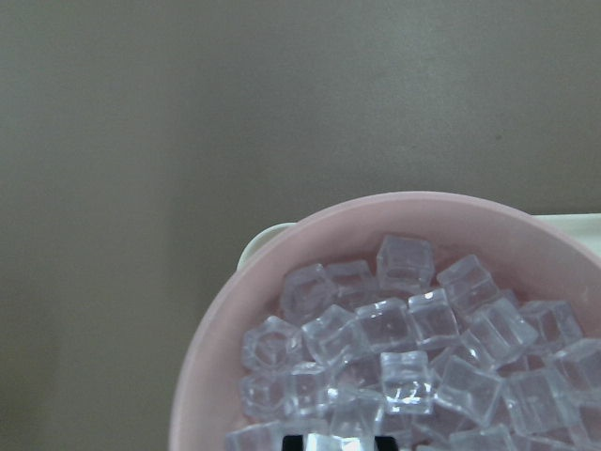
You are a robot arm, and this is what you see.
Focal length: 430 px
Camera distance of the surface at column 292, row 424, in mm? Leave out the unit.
210
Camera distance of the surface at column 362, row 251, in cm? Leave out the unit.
22.8
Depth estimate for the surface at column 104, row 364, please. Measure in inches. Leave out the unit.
11.3
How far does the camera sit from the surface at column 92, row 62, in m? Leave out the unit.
0.333
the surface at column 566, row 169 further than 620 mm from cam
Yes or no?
no
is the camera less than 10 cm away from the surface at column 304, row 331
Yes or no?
no
